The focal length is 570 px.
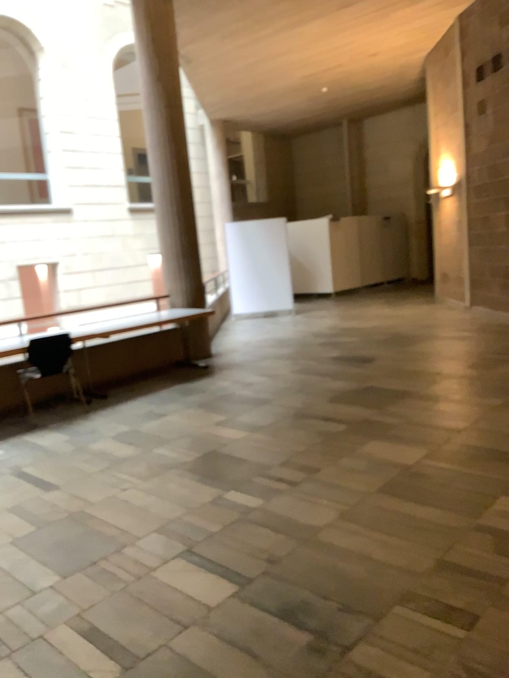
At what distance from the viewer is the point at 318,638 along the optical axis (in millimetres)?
2131

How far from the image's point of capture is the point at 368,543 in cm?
276

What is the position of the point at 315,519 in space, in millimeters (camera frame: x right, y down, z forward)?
(319, 971, 3051)

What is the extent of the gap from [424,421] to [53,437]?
3051 millimetres

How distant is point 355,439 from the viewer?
4156 mm

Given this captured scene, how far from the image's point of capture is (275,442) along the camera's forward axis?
4.26 metres

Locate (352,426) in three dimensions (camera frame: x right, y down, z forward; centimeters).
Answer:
(75, 69, 443)

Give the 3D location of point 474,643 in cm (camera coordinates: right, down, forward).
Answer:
(78, 110, 205)

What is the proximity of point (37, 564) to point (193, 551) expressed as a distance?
79 centimetres

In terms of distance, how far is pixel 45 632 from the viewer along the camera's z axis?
7.61 ft

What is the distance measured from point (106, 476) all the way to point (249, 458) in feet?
3.22

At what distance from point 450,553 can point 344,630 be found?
72cm

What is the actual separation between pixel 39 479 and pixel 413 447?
257 centimetres

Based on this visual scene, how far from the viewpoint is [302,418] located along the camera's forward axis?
4727 mm

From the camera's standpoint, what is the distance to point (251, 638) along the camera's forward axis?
217 centimetres

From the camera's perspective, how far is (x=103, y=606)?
2.45 metres

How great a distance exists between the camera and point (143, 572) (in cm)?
268
